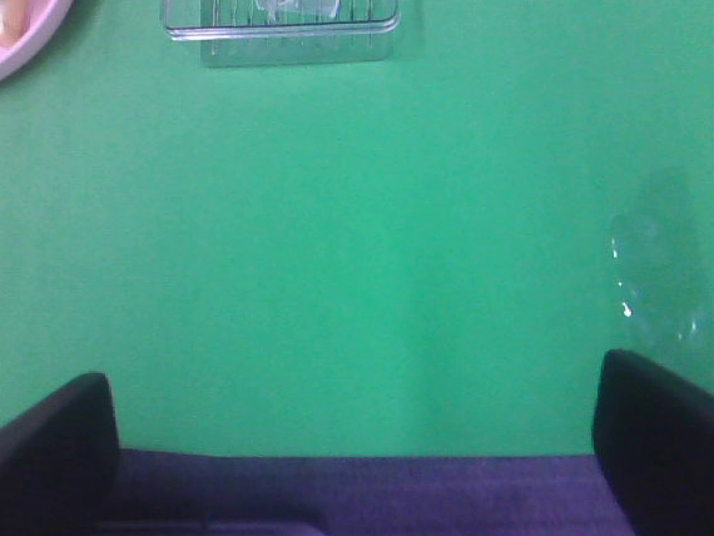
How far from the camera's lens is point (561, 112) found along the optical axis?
382 mm

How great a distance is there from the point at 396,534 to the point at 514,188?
20.5 cm

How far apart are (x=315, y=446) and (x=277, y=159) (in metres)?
0.171

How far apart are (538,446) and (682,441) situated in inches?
10.63

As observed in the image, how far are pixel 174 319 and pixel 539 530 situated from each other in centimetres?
23.1

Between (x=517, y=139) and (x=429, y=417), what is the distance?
0.567ft

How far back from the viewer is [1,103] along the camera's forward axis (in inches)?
15.55

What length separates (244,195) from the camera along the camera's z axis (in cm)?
38.0

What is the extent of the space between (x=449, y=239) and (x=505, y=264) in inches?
1.40

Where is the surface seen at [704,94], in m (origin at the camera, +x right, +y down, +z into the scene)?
(0.208, -0.104, 0.380)

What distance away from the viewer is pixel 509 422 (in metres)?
0.353

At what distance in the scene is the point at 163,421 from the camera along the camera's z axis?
1.182ft

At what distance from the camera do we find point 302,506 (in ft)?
1.129

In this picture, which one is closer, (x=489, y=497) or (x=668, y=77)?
(x=489, y=497)

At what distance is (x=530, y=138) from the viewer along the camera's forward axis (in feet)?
1.246

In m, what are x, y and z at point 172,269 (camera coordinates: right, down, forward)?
(-0.111, 0.001, 0.375)

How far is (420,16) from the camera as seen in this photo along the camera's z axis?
1.293ft

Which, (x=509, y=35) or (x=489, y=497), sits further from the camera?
(x=509, y=35)

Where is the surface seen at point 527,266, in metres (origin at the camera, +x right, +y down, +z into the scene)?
(0.099, -0.001, 0.367)

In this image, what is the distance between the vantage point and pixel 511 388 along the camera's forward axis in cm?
35.6

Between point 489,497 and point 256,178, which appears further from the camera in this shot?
point 256,178
